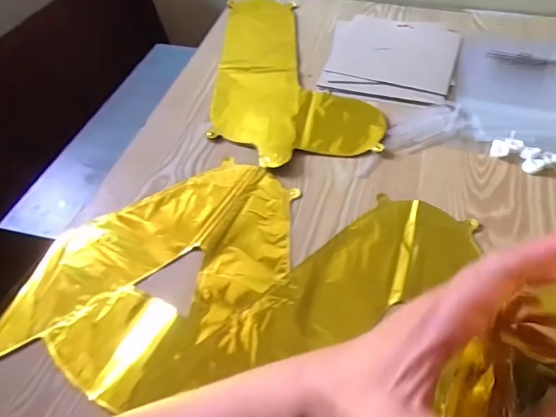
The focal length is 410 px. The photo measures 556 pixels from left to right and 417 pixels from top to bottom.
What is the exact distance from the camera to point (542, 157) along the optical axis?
0.472 metres

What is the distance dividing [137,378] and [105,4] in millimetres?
887

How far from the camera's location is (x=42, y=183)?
24.17 inches

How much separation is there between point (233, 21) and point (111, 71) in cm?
44.3

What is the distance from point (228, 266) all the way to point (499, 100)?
1.473 feet

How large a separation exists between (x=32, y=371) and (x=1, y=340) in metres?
0.055

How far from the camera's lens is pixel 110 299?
48.1cm

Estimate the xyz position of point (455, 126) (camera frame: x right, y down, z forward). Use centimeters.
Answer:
(24.7, -11.3, 53.0)

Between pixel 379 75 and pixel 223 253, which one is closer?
pixel 223 253

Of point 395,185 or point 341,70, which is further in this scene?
point 341,70

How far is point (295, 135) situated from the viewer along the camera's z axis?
56.2 centimetres

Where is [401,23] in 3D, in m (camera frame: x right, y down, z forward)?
(0.221, -0.333, 0.682)

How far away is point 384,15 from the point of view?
72.1 cm

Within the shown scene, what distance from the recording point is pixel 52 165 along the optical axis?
627 mm

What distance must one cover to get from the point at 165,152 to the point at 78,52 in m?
0.561

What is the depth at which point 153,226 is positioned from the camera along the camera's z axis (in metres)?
0.523

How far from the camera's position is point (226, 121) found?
1.963 feet

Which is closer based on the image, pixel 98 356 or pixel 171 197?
pixel 98 356

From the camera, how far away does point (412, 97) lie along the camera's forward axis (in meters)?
0.578

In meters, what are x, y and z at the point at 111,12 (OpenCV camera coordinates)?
(-0.389, -0.471, 1.005)

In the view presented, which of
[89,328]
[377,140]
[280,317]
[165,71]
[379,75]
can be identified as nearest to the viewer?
[280,317]

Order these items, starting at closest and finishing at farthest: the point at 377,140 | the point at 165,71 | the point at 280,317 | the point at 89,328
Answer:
1. the point at 280,317
2. the point at 89,328
3. the point at 377,140
4. the point at 165,71

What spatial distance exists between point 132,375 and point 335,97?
1.403ft
